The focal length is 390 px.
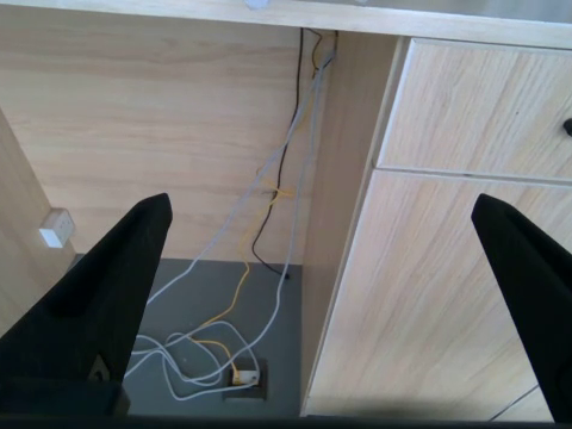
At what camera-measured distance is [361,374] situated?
2.322 feet

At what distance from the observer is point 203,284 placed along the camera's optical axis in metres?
1.229

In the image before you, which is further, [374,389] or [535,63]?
[374,389]

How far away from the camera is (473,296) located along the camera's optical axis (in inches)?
19.77

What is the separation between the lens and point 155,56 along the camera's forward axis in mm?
846

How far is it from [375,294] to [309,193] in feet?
1.900

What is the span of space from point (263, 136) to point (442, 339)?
59.3 cm

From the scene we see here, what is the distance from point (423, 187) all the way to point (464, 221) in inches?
2.64

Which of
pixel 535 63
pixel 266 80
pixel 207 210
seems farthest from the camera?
pixel 207 210

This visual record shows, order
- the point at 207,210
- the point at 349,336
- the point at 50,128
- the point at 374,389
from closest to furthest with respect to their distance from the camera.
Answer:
the point at 349,336
the point at 374,389
the point at 50,128
the point at 207,210

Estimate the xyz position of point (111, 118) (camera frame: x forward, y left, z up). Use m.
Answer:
(0.953, 0.406, 0.220)

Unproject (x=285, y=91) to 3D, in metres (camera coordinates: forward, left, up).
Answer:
(0.875, 0.002, 0.262)

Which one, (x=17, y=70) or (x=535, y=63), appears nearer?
(x=535, y=63)

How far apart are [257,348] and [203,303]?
0.700 feet

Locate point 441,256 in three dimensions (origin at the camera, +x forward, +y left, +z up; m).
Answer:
(0.447, -0.174, -0.049)

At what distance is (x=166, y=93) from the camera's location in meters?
0.900

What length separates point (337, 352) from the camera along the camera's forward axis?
644 mm

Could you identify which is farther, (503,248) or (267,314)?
(267,314)

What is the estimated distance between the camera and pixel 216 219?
116.9 centimetres

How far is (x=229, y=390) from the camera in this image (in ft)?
3.431

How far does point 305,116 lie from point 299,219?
13.25 inches

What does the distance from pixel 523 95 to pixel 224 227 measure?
38.04 inches

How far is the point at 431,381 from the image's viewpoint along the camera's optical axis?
0.709 m
